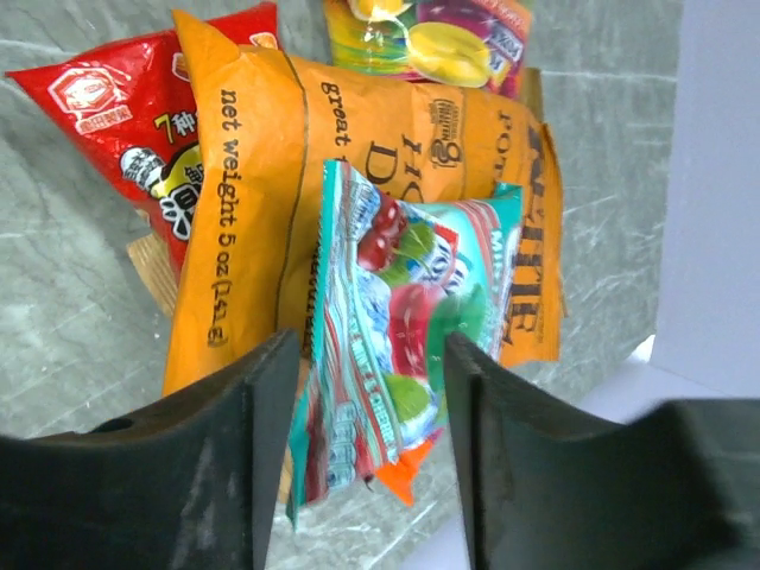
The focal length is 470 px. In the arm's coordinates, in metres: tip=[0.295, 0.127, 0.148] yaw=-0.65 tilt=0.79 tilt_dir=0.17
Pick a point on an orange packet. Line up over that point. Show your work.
Orange packet: at (278, 113)
Where the gripper would land: (337, 307)
Gap right in the picture: about -0.007 m
Gap up in the picture: about 0.067 m
Picture right, in the arm's axes = (cos(yaw), sin(yaw)) = (cos(-0.65), sin(-0.65)) = (0.796, -0.605)
Picture up, in the arm's axes = (-sin(yaw), cos(yaw)) = (0.605, 0.796)
Move = gap right * picture right + gap up * picture up = -0.007 * (0.796, -0.605) + 0.067 * (0.605, 0.796) = (0.035, 0.058) m
Target = tip + move = (0.295, 0.127) + (0.035, 0.058) = (0.330, 0.185) m
Distance to move = sqrt(0.035^2 + 0.058^2) = 0.068 m
Lined up to begin with (within 0.02 m)? 0.068 >= 0.02, so no
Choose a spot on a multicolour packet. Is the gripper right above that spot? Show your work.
Multicolour packet: at (455, 42)
Where the gripper would land: (337, 307)
Gap right in the picture: about 0.106 m
Gap up in the picture: about 0.104 m
Picture right, in the arm's axes = (cos(yaw), sin(yaw)) = (cos(-0.65), sin(-0.65)) = (0.796, -0.605)
Picture up, in the arm's axes = (-sin(yaw), cos(yaw)) = (0.605, 0.796)
Move = gap right * picture right + gap up * picture up = 0.106 * (0.796, -0.605) + 0.104 * (0.605, 0.796) = (0.147, 0.019) m
Target = tip + move = (0.295, 0.127) + (0.147, 0.019) = (0.442, 0.146) m
Distance to move = sqrt(0.147^2 + 0.019^2) = 0.148 m
Lined up (within 0.02 m)? 0.148 >= 0.02, so no
